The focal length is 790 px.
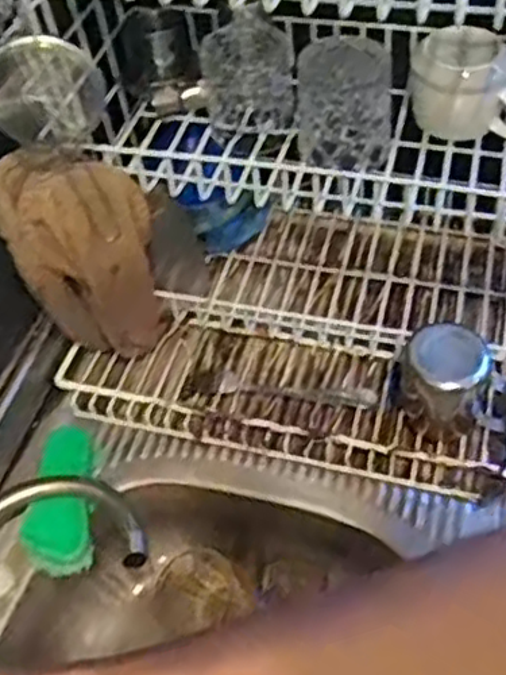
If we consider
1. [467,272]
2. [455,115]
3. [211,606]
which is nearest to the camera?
[455,115]

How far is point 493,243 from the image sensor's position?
878mm

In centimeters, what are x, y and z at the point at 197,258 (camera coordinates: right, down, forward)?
(-5.9, -8.5, 84.7)

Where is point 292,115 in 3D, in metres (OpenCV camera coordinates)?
(0.034, -0.193, 0.673)

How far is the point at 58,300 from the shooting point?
75.7 cm

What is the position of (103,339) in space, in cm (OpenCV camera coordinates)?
(-14.7, 0.1, 80.0)

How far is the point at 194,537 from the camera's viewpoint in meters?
0.84

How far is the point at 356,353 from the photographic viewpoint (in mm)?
812

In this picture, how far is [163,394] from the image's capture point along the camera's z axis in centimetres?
82.6

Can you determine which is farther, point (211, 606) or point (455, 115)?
point (211, 606)

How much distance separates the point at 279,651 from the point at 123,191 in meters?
0.45

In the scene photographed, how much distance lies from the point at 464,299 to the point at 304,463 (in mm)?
251

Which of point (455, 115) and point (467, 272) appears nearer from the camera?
point (455, 115)

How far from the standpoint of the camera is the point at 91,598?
2.765 feet

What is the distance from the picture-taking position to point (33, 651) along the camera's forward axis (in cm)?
79.7

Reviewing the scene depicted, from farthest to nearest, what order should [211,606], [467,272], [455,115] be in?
1. [467,272]
2. [211,606]
3. [455,115]

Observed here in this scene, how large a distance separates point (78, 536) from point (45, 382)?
167mm

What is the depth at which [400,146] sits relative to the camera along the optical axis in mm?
705

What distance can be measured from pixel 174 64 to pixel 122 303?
238mm

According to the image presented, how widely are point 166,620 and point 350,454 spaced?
23.0 centimetres

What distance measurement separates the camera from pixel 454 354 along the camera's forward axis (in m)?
0.70

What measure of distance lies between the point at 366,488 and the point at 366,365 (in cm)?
12.7

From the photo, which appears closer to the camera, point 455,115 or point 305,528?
point 455,115
